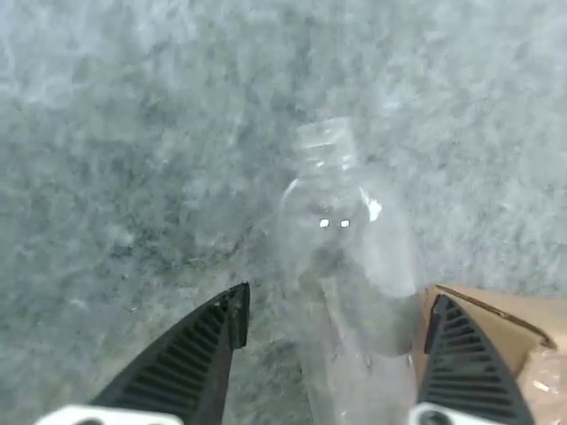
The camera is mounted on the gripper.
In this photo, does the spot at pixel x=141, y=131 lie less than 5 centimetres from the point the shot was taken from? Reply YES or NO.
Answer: NO
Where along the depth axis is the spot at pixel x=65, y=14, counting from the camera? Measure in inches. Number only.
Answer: 4.4
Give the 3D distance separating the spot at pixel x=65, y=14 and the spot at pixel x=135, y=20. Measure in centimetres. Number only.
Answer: 1.9
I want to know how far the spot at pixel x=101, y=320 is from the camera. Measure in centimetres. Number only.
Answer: 13.0
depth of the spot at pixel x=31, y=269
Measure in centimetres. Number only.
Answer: 12.1
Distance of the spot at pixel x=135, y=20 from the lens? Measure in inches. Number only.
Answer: 4.6
